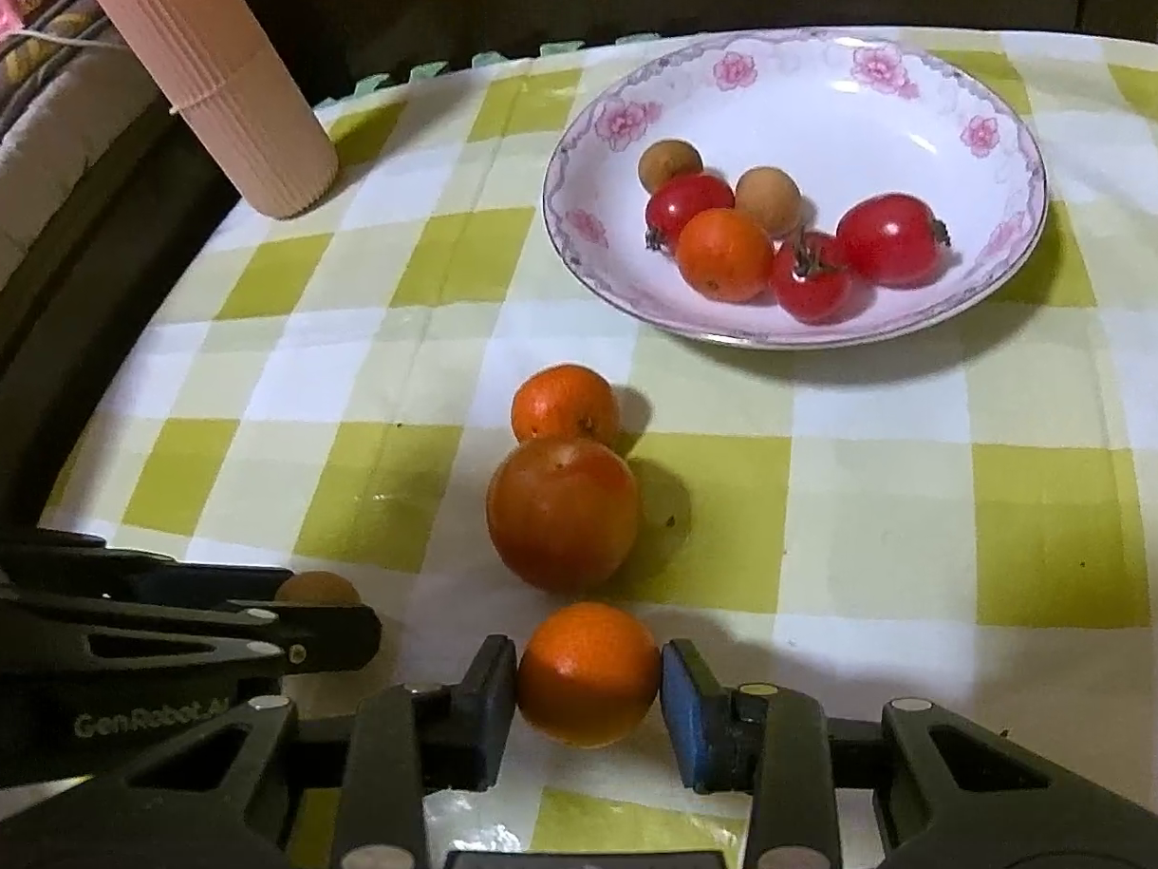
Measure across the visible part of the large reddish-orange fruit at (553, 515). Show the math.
True span ~ 4.2 cm
Opposite edges: (486, 515), (641, 515)
Span in the image = 641 - 486 = 155 px
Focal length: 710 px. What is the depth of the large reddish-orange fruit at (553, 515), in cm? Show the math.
Depth = focal length * true span / span in the image = 710 * 4.2 / 155 = 19.2 cm
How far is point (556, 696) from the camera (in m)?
0.13
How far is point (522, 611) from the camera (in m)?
0.21
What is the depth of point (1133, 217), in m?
0.20
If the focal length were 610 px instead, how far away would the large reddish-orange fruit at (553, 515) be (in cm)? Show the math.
Depth = focal length * true span / span in the image = 610 * 4.2 / 155 = 16.5 cm
